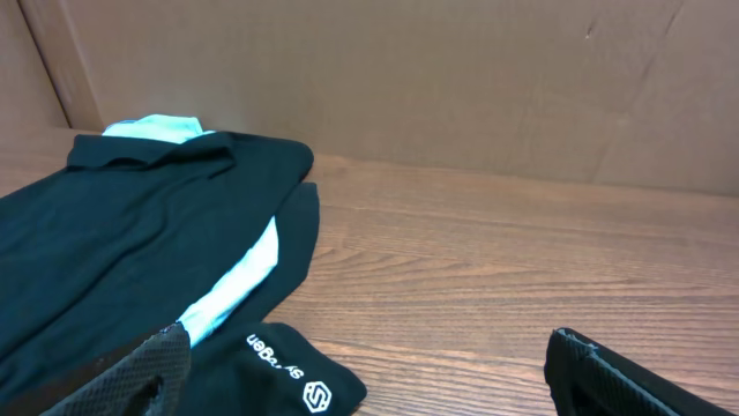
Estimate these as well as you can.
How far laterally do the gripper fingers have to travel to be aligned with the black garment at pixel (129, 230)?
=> left 24.0 cm
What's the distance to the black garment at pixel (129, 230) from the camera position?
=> 37.0 cm
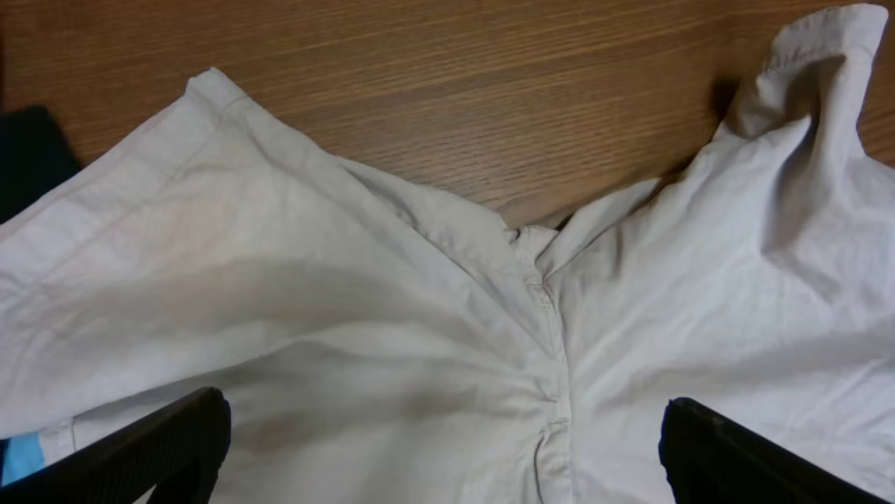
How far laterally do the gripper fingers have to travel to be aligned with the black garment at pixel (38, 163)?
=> left 23.8 cm
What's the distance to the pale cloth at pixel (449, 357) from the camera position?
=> 28.3 cm
